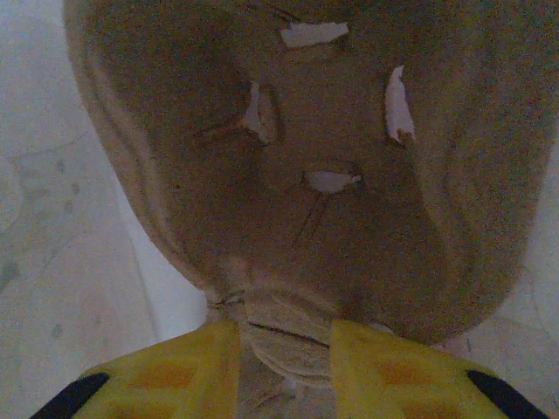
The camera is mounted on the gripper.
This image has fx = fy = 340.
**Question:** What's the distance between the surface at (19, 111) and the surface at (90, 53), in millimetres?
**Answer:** Around 92mm

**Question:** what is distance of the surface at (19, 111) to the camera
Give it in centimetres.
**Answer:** Around 13.3cm

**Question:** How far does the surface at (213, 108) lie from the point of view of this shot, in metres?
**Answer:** Around 0.097m

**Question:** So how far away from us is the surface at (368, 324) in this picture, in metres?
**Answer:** Around 0.091m

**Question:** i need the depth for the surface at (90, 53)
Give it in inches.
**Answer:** Around 2.7in

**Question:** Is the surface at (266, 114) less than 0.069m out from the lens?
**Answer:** No

